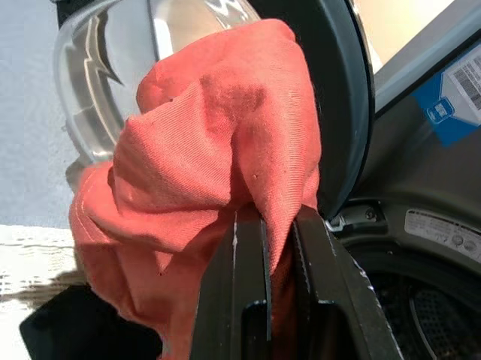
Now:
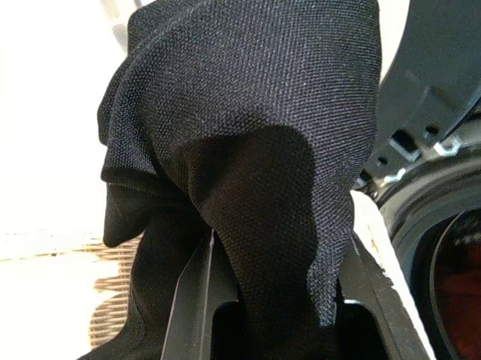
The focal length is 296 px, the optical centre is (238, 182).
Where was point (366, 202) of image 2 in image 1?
hidden
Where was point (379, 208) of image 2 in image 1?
hidden
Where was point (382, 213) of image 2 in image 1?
hidden
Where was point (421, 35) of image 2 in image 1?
hidden
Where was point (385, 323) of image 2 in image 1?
on the gripper
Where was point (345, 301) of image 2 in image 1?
on the gripper
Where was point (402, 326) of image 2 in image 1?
on the gripper
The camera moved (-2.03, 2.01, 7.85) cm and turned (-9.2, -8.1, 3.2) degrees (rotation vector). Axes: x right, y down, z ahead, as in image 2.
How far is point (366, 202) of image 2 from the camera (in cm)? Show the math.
Match in image 1: hidden, so can't triangulate
Depth ≈ 31.6 cm
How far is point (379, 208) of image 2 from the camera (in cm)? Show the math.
Match in image 1: hidden, so can't triangulate
Depth ≈ 31.8 cm
